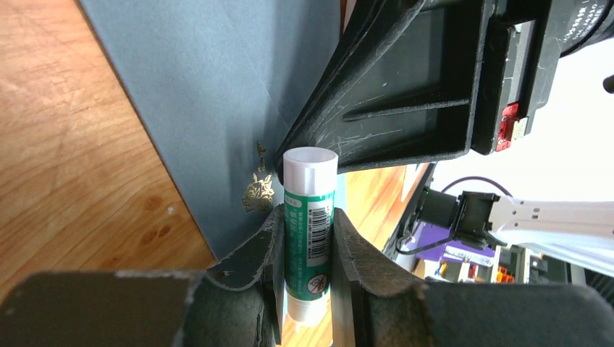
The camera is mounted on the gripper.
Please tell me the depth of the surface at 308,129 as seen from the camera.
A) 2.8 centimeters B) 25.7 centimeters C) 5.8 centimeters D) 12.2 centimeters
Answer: D
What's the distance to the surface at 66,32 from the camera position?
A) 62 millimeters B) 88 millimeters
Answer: A
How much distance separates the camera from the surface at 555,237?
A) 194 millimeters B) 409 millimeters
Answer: B
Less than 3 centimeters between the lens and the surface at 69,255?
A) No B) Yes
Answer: A
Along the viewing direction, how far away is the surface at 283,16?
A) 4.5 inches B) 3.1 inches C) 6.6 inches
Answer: A
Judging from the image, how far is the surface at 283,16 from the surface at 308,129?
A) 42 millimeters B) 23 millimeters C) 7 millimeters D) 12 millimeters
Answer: A
